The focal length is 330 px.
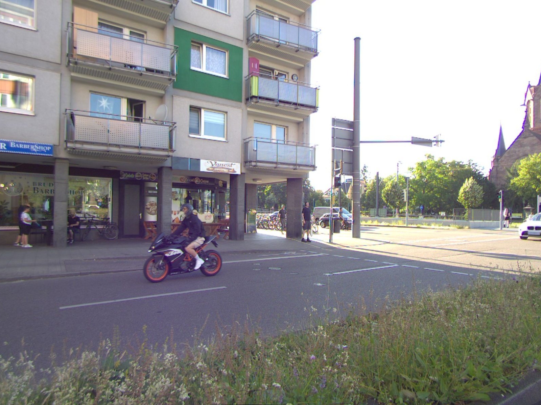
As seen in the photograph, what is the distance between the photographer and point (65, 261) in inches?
340

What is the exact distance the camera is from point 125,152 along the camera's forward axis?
12.2 m

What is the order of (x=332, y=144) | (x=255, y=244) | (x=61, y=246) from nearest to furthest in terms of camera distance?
(x=61, y=246) → (x=255, y=244) → (x=332, y=144)

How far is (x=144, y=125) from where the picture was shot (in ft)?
42.3

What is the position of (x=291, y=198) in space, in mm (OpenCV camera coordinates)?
(1103, -204, 17924)

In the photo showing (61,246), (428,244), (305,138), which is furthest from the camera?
(305,138)

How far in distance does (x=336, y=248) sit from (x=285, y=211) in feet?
16.8

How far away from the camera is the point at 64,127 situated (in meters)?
11.5

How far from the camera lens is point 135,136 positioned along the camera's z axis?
12009 millimetres

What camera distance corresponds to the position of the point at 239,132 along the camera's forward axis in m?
15.6

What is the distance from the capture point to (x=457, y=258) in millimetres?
10831

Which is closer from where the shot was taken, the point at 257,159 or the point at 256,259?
the point at 256,259

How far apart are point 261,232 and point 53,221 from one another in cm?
1076

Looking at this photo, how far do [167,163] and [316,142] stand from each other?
24.4 feet

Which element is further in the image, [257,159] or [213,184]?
[213,184]

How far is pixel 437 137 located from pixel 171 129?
63.3ft

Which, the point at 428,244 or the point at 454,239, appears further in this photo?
the point at 454,239

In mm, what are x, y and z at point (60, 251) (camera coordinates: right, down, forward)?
(-6598, 1486, 10072)

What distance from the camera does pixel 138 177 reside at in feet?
51.5

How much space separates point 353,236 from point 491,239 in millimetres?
6818

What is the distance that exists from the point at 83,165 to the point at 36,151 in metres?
3.45

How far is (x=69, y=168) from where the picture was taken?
13928mm

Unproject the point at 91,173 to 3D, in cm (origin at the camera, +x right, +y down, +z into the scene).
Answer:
(-801, -124, 1443)
